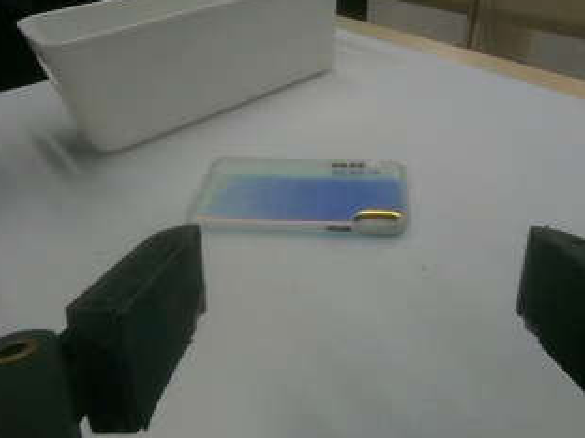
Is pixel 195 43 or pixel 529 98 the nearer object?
pixel 195 43

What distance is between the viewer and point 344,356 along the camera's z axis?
0.654 feet

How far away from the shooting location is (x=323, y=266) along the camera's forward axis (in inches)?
9.59

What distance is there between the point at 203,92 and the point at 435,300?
0.268 metres

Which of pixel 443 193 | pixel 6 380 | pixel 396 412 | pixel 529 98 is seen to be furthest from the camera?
pixel 529 98

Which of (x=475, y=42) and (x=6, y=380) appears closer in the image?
(x=6, y=380)

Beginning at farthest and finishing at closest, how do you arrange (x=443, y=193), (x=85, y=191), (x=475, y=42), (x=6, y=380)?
(x=475, y=42) → (x=85, y=191) → (x=443, y=193) → (x=6, y=380)

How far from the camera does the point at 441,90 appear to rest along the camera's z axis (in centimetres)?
39.7

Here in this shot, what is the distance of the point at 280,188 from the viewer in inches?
11.89

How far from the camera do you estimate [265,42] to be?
37.8cm

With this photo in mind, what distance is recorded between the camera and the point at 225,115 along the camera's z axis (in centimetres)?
39.0

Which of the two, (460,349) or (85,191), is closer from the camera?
(460,349)

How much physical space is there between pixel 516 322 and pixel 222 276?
164 mm

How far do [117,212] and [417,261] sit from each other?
20.8 centimetres

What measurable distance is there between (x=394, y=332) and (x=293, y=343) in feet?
0.172

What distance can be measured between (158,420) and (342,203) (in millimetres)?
169

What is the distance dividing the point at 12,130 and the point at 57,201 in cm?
14.1

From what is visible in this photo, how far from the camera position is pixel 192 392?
19.4 cm

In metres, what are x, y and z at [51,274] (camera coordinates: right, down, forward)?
(-0.145, 0.034, 0.258)

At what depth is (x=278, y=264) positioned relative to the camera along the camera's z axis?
0.248 metres

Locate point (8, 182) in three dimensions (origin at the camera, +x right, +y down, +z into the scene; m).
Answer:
(-0.221, -0.029, 0.334)

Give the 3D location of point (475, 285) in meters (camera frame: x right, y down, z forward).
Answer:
(0.103, 0.038, 0.223)

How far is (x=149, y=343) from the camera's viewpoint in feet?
0.235
